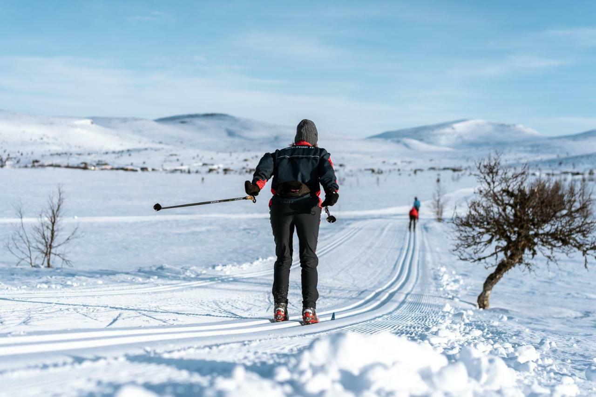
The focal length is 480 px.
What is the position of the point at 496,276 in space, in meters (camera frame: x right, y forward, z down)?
(4.86, 11.73, 1.90)

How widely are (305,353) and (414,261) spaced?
48.7ft

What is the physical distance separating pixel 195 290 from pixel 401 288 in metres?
5.29

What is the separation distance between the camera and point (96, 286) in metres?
7.83

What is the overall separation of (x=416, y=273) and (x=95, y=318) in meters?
11.2

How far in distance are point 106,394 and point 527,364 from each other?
2.90 meters

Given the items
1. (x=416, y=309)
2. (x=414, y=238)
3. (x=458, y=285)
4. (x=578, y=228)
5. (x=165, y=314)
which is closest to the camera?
(x=165, y=314)

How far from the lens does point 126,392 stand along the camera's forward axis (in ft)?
6.84

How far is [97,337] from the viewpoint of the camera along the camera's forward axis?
3.27 m

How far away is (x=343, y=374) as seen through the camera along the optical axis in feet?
8.13

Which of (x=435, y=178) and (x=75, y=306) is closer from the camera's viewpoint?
(x=75, y=306)

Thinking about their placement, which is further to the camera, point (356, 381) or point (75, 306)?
point (75, 306)

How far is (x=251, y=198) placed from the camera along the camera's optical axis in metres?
5.32

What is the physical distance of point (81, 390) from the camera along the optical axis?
7.11 feet

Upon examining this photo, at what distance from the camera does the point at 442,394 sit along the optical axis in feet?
8.21

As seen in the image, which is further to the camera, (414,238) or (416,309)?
(414,238)

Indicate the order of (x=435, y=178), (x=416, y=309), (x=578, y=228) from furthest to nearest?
(x=435, y=178) → (x=578, y=228) → (x=416, y=309)

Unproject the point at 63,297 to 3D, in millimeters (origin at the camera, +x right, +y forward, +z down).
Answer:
(-3103, 6332, 1304)

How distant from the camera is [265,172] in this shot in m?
4.75

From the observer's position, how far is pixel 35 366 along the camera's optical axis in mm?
2455

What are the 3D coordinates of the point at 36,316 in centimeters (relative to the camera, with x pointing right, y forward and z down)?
(-259, 474, 117)

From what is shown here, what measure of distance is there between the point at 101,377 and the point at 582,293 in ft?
56.0

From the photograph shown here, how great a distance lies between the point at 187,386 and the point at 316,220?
108 inches
